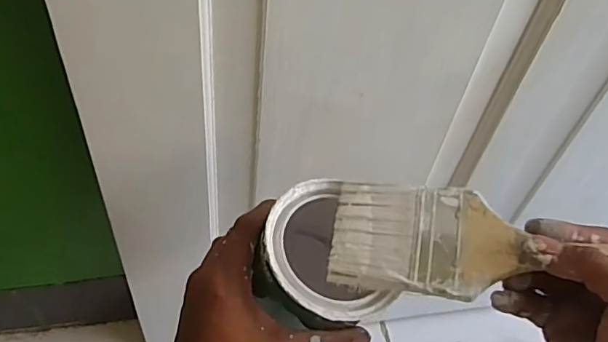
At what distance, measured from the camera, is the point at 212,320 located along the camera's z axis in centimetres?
34.2

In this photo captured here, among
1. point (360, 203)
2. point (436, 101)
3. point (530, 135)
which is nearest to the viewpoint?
point (360, 203)

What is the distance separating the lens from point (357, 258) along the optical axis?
0.346 m

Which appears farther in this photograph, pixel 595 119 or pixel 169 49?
pixel 595 119

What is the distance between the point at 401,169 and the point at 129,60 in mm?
289

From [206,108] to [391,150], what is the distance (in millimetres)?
184

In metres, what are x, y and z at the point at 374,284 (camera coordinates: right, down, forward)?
(0.043, 0.072, 0.342)

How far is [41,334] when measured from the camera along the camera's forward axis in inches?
29.54

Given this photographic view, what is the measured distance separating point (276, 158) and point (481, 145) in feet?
0.678

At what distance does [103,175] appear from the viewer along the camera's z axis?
0.458m

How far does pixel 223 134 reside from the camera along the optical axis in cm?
47.2

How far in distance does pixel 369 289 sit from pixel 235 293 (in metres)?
0.087

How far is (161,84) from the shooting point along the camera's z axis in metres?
0.393

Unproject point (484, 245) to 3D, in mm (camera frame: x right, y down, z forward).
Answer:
(110, 47, 344)

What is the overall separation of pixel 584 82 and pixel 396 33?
208mm

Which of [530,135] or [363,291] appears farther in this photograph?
[530,135]

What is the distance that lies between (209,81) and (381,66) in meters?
0.137

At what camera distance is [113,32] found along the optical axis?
0.358 meters

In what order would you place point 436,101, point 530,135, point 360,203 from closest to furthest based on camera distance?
point 360,203 < point 436,101 < point 530,135

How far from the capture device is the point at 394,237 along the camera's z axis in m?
0.350

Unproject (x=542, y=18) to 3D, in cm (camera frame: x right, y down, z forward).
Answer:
(18.5, -11.9, 45.0)

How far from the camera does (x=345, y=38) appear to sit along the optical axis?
1.352 ft

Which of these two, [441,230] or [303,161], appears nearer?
[441,230]
